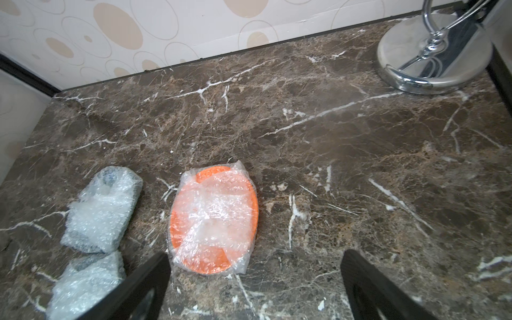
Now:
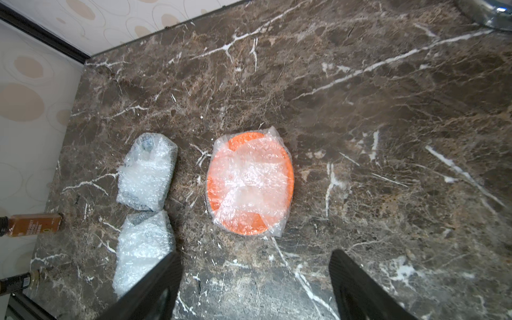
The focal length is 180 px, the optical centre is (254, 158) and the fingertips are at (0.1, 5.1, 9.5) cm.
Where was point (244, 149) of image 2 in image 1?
[211, 181]
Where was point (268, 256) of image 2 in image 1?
[231, 297]
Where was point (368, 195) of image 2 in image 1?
[326, 225]
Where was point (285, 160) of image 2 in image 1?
[250, 192]
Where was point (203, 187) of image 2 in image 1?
[166, 223]
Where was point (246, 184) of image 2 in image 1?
[210, 217]
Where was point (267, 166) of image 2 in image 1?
[232, 198]
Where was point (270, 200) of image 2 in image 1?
[234, 233]
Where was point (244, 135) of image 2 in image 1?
[212, 168]
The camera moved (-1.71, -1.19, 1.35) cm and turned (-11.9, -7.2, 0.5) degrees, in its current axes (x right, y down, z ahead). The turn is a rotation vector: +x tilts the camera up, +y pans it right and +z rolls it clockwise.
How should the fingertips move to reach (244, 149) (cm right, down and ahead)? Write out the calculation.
Same point in image 1: (211, 181)
Lens distortion: small
Without the rotation = (211, 181) rotated by (11.9, 7.2, -0.5) degrees = (235, 144)
Shift in x = 235 - 244 = -9 px, too small to triangulate
Depth ≈ 27.1 cm
Right of the camera = (x - centre x) × depth / focal length = (244 - 254) × 27.1 / 180 = -1.5 cm
Down from the camera = (y - centre y) × depth / focal length = (149 - 158) × 27.1 / 180 = -1.4 cm
From the fingertips = (right, down, depth) - fingertips = (-1.5, -1.4, 27.1) - (0.1, 5.1, 9.5) = (-1.6, -6.5, 17.6) cm
If I closed now, would that point be between the fingertips? no
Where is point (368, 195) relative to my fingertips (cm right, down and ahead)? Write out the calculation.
Same point in image 1: (326, 225)
Lens distortion: small
Without the rotation = (326, 225) rotated by (11.9, 7.2, -0.5) degrees = (349, 187)
Shift in x = 349 - 368 = -19 px
Pixels from centre = 349 - 254 = 95 px
Depth = (focal length × move right - pixels from centre × move ahead) / shift = (180 × (-1.71) - 95 × 1.35) / (-19) = (-307.8 - 128.25) / (-19) = -436.05 / (-19) = 22.9 cm
Right of the camera ≈ 14.6 cm
Down from the camera ≈ 4.4 cm
From the fingertips = (right, down, depth) - fingertips = (14.6, 4.4, 22.9) - (0.1, 5.1, 9.5) = (14.5, -0.7, 13.4) cm
If I closed now, would that point be between the fingertips? no
